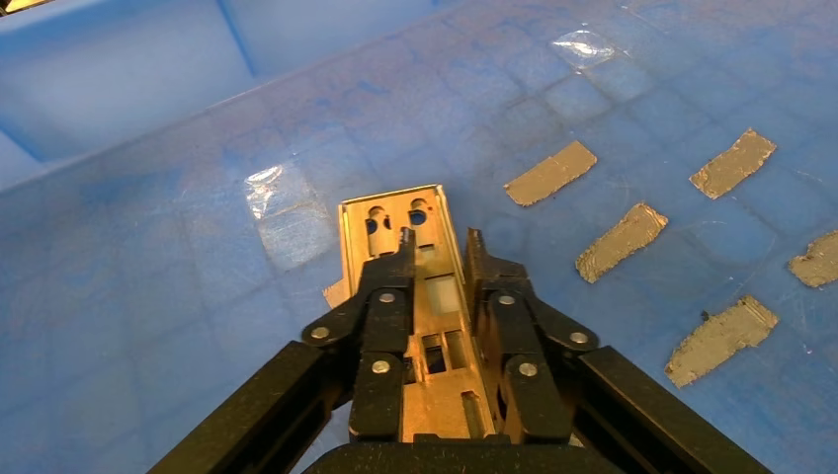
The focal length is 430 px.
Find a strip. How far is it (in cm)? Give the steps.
Pixel: (641, 224)
Edge pixels: (608, 230), (631, 254)
Size in pixels = sqrt((631 - 608)**2 + (254 - 230)**2) = 33 px
Real size ~ 1.4 cm
Depth = focal length * real size / size in pixels = 430 * 1.4 / 33 = 18.2 cm
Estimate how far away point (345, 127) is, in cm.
24.6
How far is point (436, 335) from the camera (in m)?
0.166
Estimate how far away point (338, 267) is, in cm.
19.6
